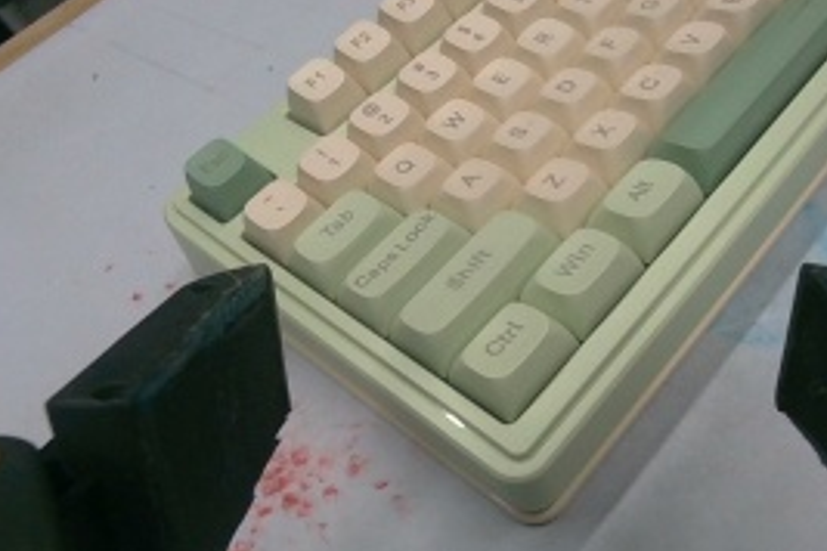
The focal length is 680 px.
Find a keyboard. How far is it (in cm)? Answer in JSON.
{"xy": [518, 177], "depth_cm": 16.4}
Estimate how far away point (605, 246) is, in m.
0.142
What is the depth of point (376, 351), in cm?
14.8
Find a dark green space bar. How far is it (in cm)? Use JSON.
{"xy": [732, 109], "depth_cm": 15.5}
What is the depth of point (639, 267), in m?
0.145
